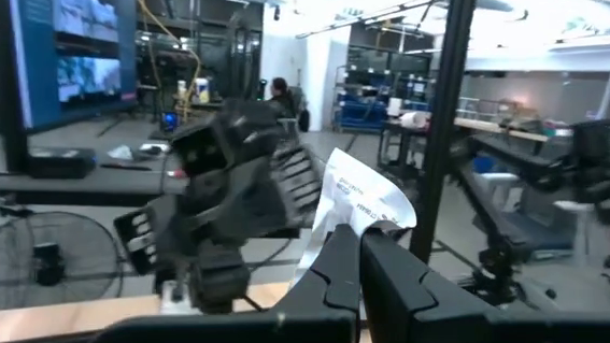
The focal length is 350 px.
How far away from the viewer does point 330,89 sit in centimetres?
543.5

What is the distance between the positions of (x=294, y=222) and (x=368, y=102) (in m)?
5.314

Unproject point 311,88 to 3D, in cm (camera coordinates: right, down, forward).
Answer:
(10.9, -129.0, 545.9)

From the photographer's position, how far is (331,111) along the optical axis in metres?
5.472

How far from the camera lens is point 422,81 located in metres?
5.238

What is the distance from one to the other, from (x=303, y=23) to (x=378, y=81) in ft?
4.830

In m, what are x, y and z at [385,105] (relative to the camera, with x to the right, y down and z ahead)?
(1.254, -1.014, 5.351)

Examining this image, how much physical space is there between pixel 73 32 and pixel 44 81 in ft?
0.570

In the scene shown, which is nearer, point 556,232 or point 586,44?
point 556,232

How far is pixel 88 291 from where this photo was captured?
157.1cm

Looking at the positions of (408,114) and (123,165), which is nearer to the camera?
(123,165)

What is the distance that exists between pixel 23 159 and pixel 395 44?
17.322ft

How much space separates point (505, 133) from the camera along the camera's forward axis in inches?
139.34

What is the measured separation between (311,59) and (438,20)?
197.8 cm

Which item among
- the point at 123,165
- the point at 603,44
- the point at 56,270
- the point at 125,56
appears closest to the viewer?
the point at 123,165

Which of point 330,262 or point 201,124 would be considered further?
point 201,124

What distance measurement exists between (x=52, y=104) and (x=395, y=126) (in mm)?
4281

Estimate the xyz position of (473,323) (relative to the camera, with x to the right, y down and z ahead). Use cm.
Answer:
(1.9, 1.7, 3.8)

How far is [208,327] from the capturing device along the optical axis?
0.035 metres

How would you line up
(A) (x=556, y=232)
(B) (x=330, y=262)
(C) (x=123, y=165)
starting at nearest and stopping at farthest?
(B) (x=330, y=262) < (C) (x=123, y=165) < (A) (x=556, y=232)

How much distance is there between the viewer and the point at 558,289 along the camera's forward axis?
236.7cm

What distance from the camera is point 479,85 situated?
5.135 meters

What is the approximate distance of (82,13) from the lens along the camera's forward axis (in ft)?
3.019
